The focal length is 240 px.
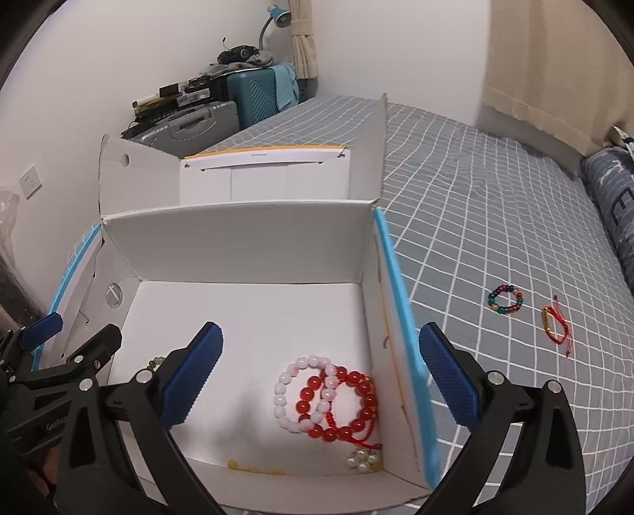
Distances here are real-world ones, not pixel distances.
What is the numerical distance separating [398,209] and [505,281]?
0.778ft

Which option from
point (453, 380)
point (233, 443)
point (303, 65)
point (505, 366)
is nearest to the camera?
point (453, 380)

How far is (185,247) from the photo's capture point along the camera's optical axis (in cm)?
25.2

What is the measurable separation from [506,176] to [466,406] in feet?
2.79

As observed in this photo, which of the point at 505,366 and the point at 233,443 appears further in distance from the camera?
the point at 505,366

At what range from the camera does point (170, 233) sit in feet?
0.78

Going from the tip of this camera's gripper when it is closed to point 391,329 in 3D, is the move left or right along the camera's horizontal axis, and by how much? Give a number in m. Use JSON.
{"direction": "right", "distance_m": 0.048}

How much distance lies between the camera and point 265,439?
0.18m

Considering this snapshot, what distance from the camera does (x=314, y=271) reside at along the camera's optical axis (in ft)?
0.94

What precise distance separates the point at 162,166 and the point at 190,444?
0.43 meters

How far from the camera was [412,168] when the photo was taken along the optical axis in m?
0.60

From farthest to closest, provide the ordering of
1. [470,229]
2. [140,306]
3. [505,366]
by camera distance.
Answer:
[470,229]
[140,306]
[505,366]

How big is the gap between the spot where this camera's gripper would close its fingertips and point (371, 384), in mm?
126

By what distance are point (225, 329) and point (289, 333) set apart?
0.248 ft

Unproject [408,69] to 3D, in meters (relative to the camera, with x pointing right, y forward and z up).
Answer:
(0.388, 0.828, 0.865)

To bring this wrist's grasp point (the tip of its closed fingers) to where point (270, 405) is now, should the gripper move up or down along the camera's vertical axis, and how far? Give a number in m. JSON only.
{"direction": "down", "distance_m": 0.107}

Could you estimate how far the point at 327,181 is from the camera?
0.44m

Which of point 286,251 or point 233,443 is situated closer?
point 233,443

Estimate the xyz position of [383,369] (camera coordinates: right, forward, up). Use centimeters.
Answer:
(5.1, 19.0, -9.6)

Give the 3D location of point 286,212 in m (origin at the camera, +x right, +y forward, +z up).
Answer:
(-0.035, 0.227, 0.043)

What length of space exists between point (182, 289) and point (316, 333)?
190mm

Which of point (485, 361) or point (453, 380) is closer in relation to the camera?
point (453, 380)

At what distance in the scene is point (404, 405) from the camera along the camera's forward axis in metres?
0.13

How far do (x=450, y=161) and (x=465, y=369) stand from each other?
2.525ft

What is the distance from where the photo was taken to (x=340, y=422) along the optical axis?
19.0cm

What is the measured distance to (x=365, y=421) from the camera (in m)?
0.19

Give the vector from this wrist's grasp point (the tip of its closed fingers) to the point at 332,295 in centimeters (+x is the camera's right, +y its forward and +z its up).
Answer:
(0.9, 16.4, -0.9)
